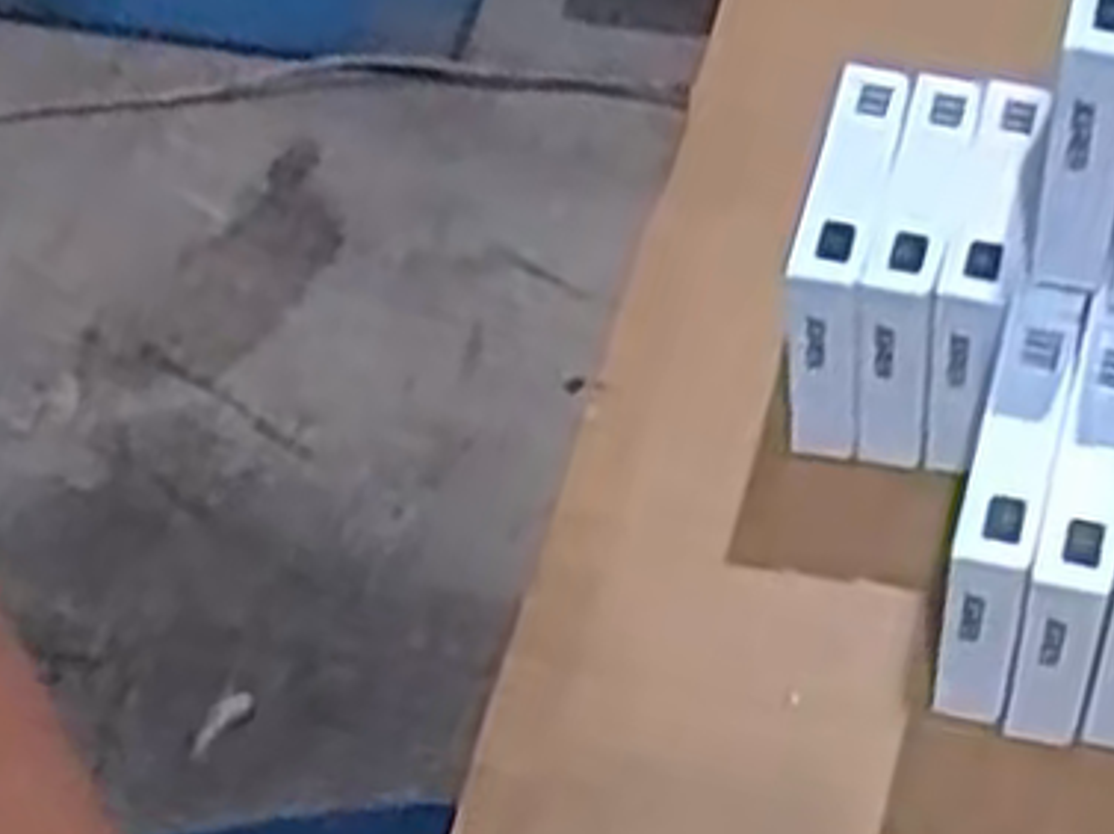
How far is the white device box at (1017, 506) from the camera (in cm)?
56.5
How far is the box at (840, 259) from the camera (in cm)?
60.9
